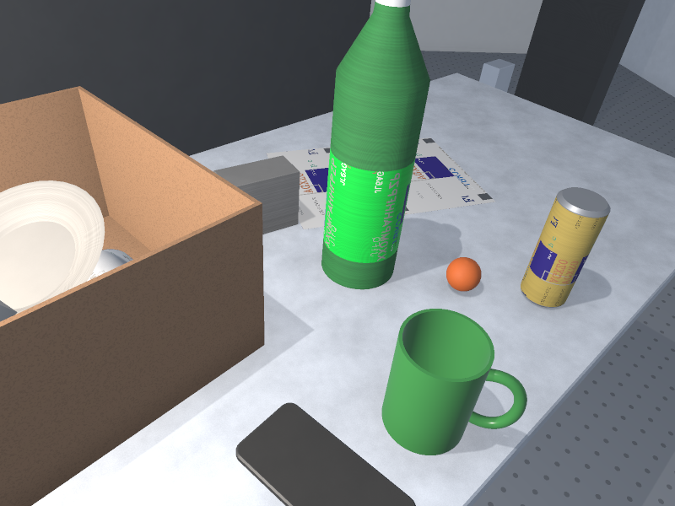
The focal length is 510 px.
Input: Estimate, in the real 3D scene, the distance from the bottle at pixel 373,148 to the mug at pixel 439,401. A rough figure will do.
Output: 23 cm
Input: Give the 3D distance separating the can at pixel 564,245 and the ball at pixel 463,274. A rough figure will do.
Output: 11 cm
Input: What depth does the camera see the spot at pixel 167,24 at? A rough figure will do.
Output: 98 cm
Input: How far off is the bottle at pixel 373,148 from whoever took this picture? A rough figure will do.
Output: 48 cm
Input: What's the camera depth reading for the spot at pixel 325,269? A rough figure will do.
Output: 60 cm
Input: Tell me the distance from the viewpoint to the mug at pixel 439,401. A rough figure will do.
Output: 39 cm
